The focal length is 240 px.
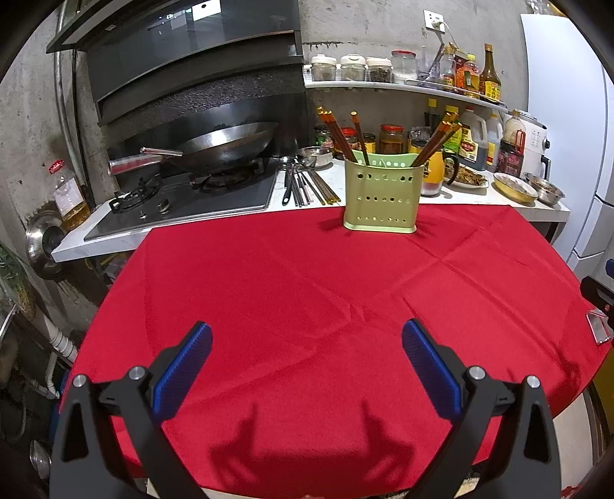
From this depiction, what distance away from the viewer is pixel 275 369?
239mm

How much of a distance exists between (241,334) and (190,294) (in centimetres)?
12.2

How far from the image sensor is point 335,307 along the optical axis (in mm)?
301

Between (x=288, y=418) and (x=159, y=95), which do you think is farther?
(x=159, y=95)

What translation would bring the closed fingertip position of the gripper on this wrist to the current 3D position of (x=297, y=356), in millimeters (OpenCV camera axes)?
(-10, 76, 120)

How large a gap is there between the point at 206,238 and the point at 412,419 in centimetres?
46.0

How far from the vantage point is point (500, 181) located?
0.529 m

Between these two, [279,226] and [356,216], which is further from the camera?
[279,226]

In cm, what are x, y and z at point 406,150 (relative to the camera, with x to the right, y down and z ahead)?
(39.1, -42.2, 79.9)

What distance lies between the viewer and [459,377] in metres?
0.062

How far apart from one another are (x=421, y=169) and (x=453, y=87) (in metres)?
0.560

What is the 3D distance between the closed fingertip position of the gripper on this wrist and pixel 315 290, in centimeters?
19.6

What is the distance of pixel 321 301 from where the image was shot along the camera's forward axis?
31.1cm

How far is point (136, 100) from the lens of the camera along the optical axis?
59.2 cm

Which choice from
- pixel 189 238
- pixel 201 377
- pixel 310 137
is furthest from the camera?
pixel 310 137

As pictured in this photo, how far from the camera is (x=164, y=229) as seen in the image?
505 mm

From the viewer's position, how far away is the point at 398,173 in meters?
0.346

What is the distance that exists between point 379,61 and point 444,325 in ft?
2.482

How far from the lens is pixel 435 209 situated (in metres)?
0.474

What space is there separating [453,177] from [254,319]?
0.532 meters

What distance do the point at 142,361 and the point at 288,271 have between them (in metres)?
0.257

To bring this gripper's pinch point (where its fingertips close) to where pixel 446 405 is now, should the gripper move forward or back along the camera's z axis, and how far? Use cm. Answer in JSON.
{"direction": "back", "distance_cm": 7.2}

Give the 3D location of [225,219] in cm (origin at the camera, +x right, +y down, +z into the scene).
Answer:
(-18.1, -8.7, 50.2)

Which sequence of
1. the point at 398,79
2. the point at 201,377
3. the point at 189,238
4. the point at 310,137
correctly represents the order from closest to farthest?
the point at 201,377
the point at 189,238
the point at 398,79
the point at 310,137

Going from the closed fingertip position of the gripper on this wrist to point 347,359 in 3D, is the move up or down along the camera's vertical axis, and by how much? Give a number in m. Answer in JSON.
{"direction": "down", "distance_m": 0.077}

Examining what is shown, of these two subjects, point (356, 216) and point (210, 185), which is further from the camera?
point (210, 185)

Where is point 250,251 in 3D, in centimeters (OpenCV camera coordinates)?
(-9.8, -1.3, 40.7)
